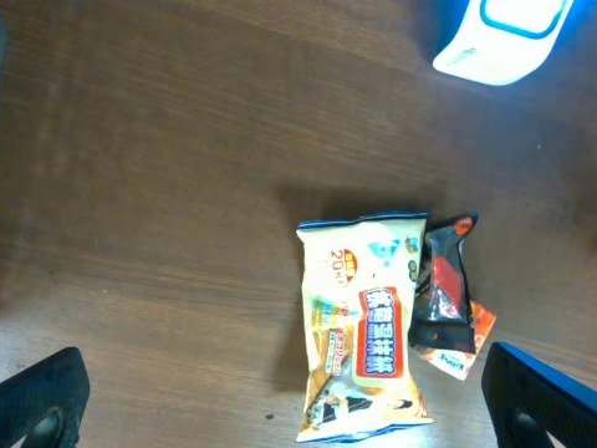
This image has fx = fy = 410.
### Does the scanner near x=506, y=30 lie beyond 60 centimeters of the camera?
No.

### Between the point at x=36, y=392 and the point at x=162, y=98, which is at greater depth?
The point at x=162, y=98.

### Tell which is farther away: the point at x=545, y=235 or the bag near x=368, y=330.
The point at x=545, y=235.

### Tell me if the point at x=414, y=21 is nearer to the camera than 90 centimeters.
Yes.

